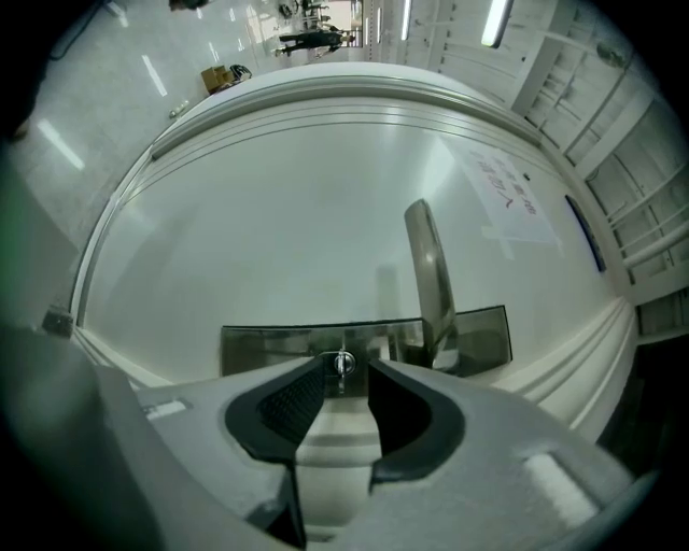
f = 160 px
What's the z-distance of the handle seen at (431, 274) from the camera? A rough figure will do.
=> 11 centimetres
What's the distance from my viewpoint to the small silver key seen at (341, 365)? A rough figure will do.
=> 13 centimetres
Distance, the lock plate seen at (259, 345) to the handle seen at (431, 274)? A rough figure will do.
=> 16 centimetres
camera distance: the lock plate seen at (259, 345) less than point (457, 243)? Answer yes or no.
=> yes
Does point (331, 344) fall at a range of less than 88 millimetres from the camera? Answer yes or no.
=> no
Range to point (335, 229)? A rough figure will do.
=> 19 centimetres
